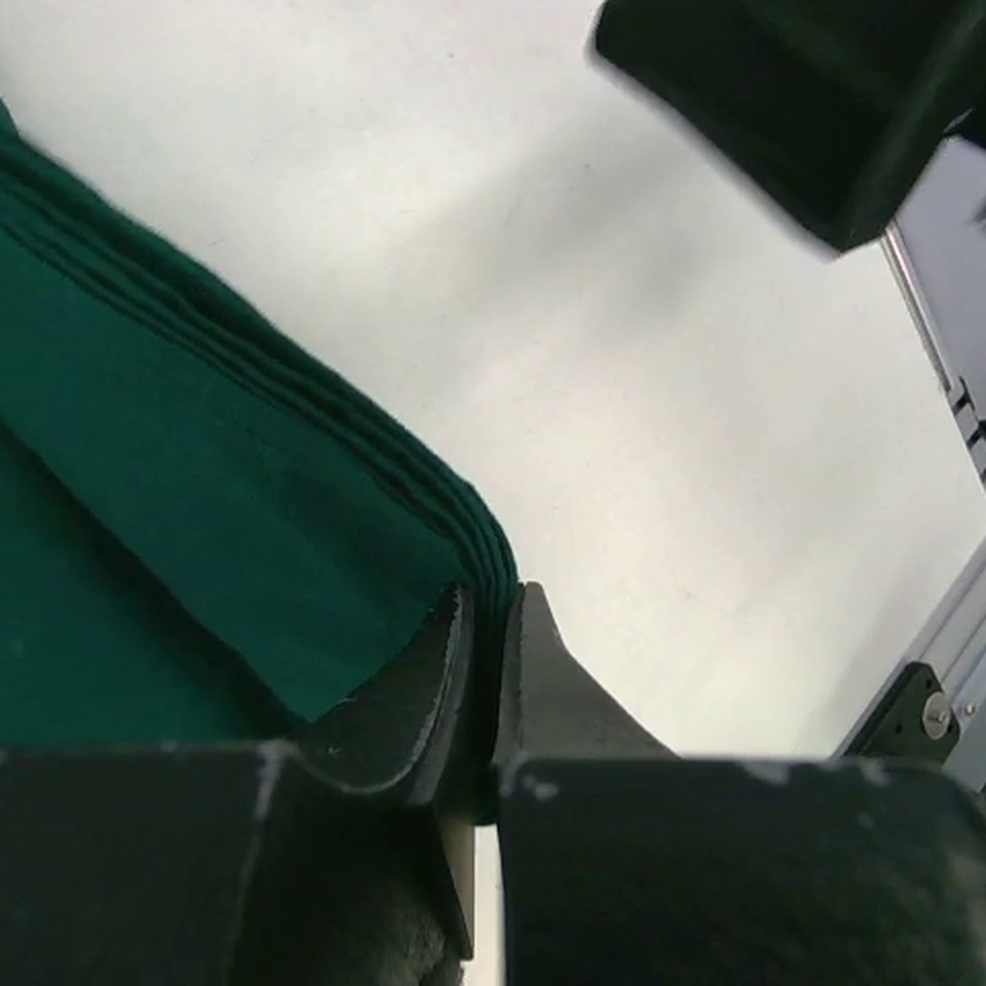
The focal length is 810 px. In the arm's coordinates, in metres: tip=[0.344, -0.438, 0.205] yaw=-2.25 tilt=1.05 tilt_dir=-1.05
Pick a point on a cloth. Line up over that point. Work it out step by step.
Cloth: at (105, 514)
Going straight down, the gripper lands at: (266, 566)
Gap right in the image ≈ -0.059 m
Gap up in the image ≈ 0.017 m
Image right, in the arm's axes = (cos(yaw), sin(yaw)) = (cos(-2.25), sin(-2.25)) = (-0.628, -0.778)
Image up, in the arm's axes = (-sin(yaw), cos(yaw)) = (0.778, -0.628)
Move = gap right × image right + gap up × image up = -0.059 × (-0.628, -0.778) + 0.017 × (0.778, -0.628) = (0.050, 0.035) m
New position = tip + move = (0.344, -0.438) + (0.050, 0.035) = (0.394, -0.403) m
Length of the move = √(0.050² + 0.035²) = 0.061 m
Lined up before moving (within 0.02 m)? 0.061 ≥ 0.02, so no
